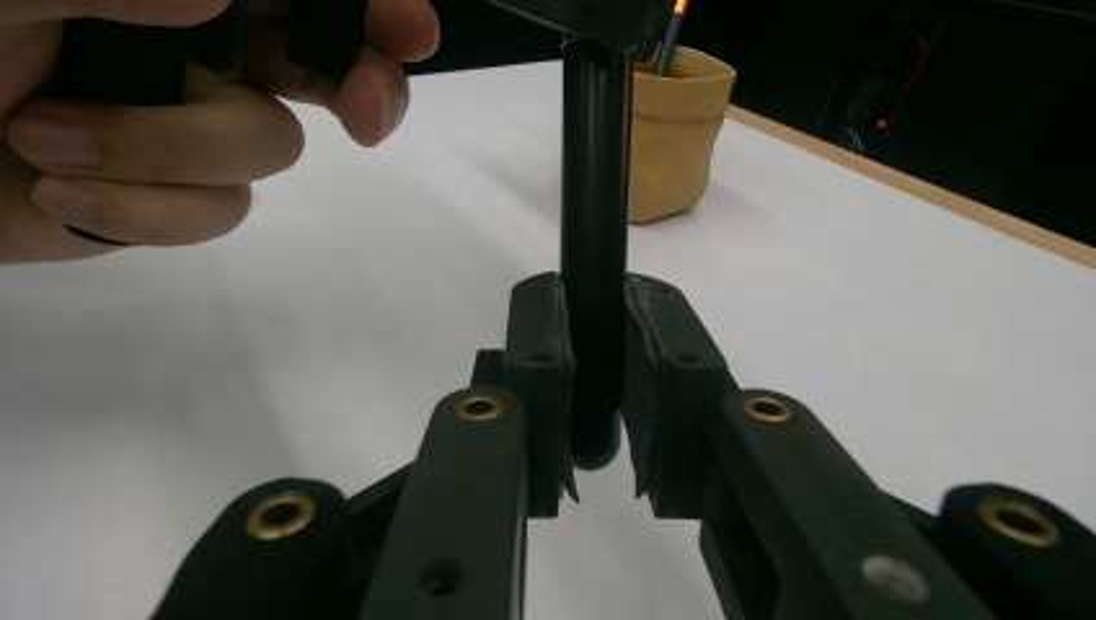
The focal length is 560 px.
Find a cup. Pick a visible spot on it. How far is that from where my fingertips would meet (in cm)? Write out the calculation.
Where the fingertips would meet: at (590, 342), depth ≈ 11.2 cm
Cup: at (683, 96), depth ≈ 26.4 cm
Forward = object depth - fingertip depth = 26.4 - 11.2 = 15.2 cm
Right of the fingertips ≈ 5.6 cm
Down from the fingertips ≈ -10.7 cm
Straight-line distance = sqrt(forward^2 + right^2 + down^2) = sqrt(15.2^2 + 5.6^2 + (-10.7)^2) = 19.4 cm
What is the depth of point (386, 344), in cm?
20.9
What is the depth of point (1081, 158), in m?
1.262
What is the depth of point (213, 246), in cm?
24.6
